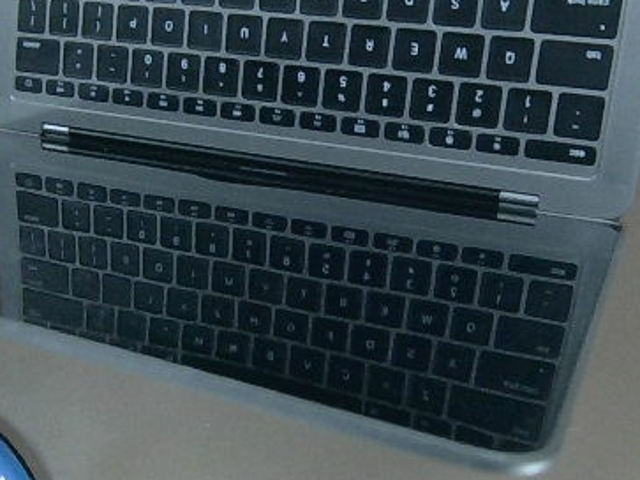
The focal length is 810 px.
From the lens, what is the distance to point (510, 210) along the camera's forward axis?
0.311 metres

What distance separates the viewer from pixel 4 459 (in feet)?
1.409

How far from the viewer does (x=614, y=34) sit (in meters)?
0.290

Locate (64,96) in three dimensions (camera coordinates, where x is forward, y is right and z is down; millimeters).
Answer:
(388, -120, -67)

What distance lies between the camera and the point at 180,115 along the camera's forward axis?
36.4cm

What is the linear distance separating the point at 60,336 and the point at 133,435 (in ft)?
0.907

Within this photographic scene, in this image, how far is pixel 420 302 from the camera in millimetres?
187

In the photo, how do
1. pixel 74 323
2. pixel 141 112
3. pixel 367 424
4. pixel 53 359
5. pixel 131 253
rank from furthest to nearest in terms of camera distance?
1. pixel 53 359
2. pixel 141 112
3. pixel 131 253
4. pixel 74 323
5. pixel 367 424

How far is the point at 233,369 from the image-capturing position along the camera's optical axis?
0.447 ft

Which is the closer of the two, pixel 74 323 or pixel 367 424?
pixel 367 424

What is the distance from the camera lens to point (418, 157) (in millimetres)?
323

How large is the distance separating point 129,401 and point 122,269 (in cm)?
23.1

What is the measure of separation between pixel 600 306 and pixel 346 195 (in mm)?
157

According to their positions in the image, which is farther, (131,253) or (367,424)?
(131,253)

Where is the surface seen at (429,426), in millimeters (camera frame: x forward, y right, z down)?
(122, 16, 28)

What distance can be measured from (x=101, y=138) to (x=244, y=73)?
80mm

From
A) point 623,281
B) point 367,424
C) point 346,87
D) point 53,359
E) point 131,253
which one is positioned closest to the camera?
point 367,424

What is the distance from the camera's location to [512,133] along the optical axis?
308mm

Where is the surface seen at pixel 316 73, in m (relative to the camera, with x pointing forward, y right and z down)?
(0.336, -0.001, -0.069)

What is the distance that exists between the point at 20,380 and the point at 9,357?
13mm

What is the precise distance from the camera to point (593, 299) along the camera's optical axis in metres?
0.200

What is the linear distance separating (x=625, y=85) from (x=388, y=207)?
9.7cm
